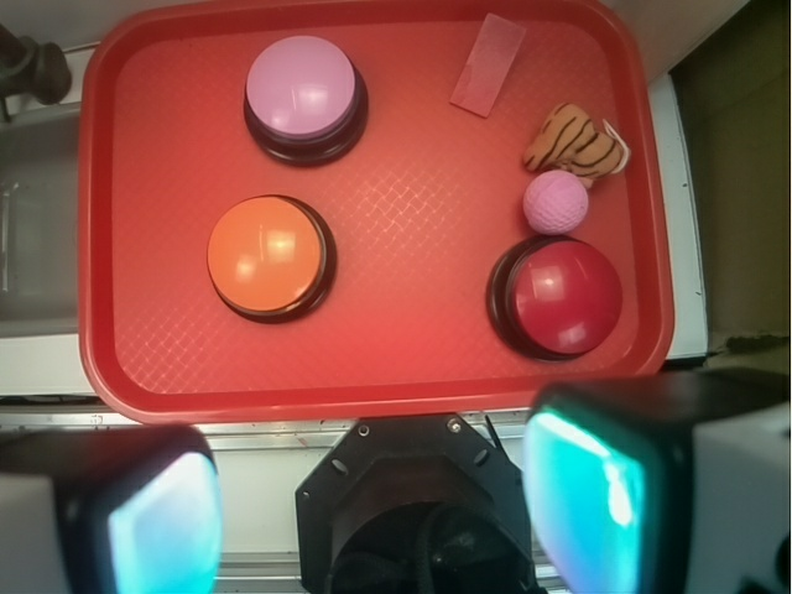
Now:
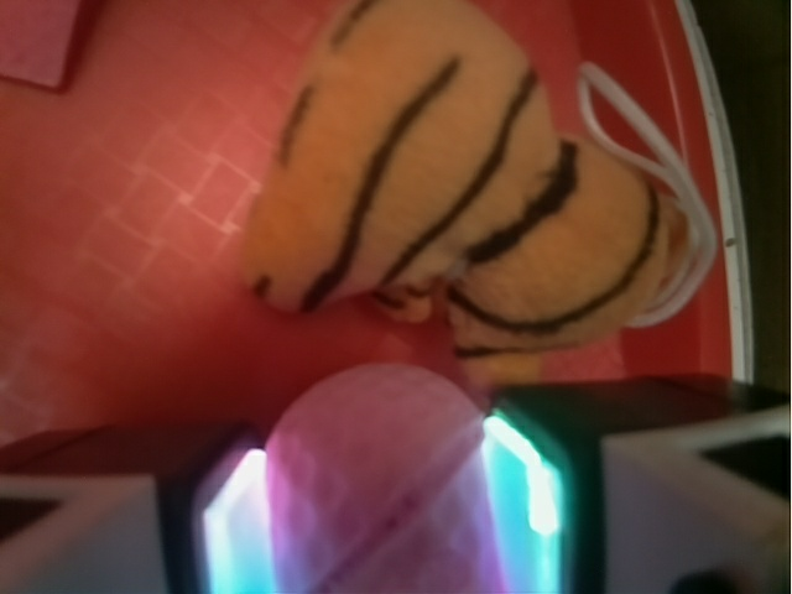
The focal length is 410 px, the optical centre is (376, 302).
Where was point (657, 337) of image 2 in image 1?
[638, 199]
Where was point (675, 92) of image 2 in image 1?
[641, 127]
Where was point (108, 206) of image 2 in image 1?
[493, 145]
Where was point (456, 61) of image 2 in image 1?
[575, 117]
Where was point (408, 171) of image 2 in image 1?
[566, 134]
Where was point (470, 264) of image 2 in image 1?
[576, 153]
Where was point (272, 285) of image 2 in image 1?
[533, 159]
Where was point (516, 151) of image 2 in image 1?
[585, 132]
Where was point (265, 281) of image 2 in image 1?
[532, 157]
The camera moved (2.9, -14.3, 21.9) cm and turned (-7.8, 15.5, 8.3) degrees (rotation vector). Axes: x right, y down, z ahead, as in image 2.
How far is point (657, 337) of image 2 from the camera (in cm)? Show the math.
Match in image 1: (638, 199)
Lens distortion: too large to triangulate
Depth by eye ≈ 8.8 cm
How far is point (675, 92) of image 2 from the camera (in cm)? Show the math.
Match in image 1: (641, 127)
Lens distortion: too large to triangulate
Depth by eye ≈ 7.5 cm
